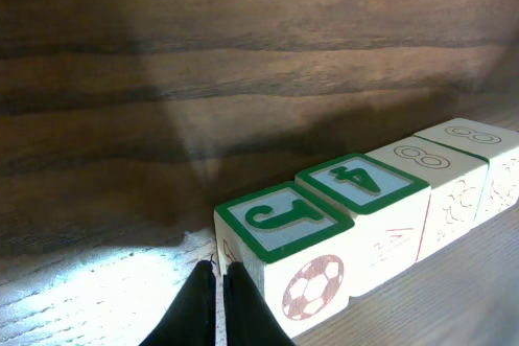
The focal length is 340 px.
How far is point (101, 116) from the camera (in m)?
0.080
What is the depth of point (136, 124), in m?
0.084
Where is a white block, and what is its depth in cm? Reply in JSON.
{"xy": [453, 173], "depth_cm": 10.6}
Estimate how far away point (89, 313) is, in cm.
9.7
